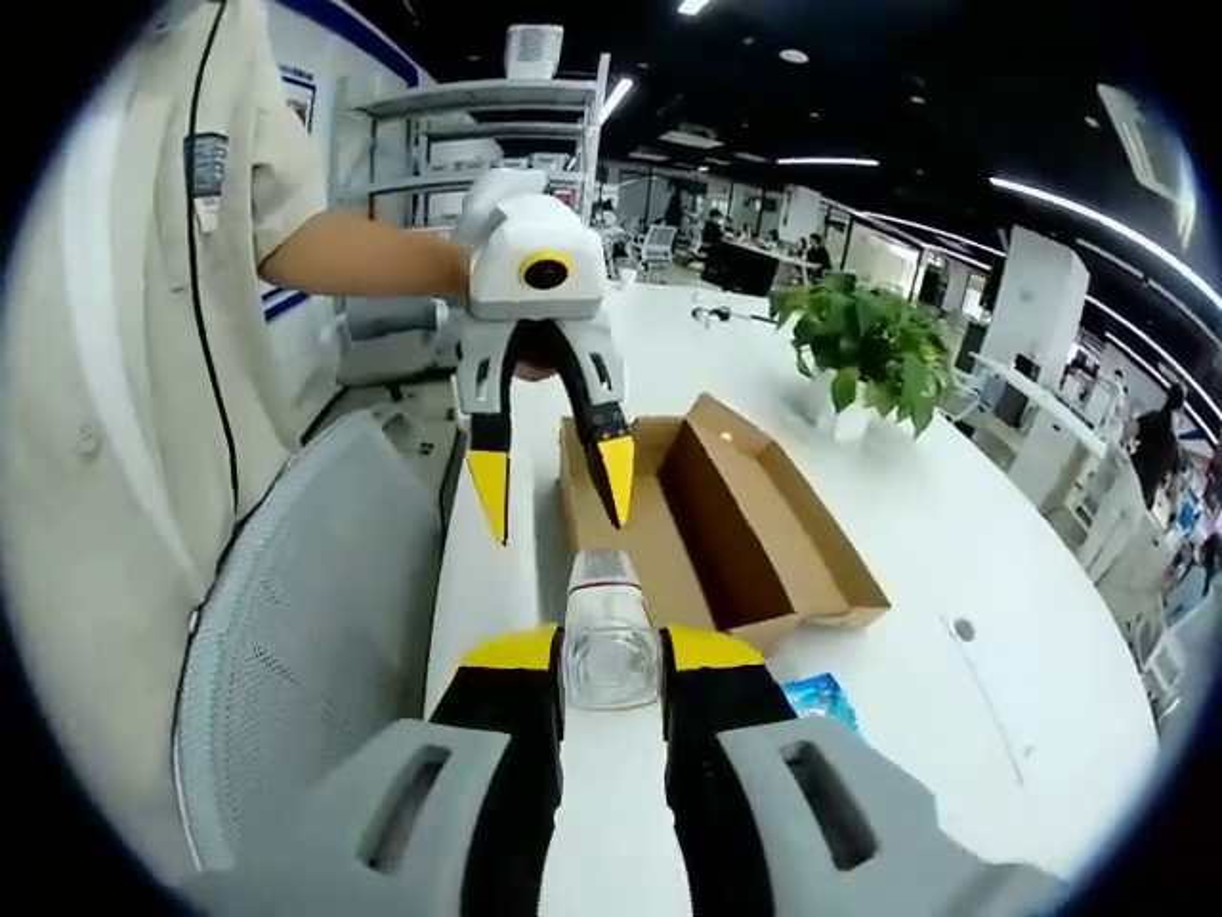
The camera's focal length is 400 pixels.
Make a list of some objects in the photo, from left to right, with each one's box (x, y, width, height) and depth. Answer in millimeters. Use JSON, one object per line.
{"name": "gray mesh chair", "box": [336, 298, 126, 103], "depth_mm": 1632}
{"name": "open cardboard box", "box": [561, 395, 329, 258], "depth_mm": 382}
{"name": "white office chair", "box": [634, 225, 44, 58], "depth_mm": 4923}
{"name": "green potted plant", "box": [769, 273, 184, 163], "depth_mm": 527}
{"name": "blue plastic packet", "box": [781, 672, 80, 64], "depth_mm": 252}

